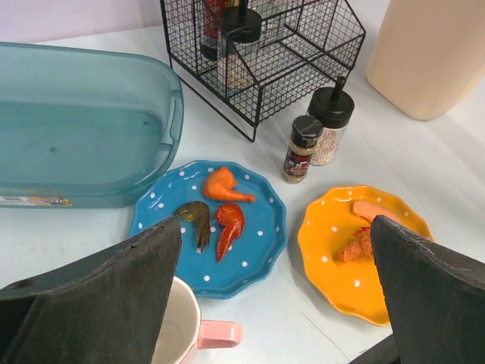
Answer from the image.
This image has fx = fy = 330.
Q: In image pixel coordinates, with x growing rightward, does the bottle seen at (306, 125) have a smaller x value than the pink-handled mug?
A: no
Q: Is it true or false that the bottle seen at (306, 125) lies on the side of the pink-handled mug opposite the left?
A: true
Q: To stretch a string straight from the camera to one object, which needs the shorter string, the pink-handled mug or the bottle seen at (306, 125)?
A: the pink-handled mug
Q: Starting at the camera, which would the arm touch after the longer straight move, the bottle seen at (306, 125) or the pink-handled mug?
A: the bottle
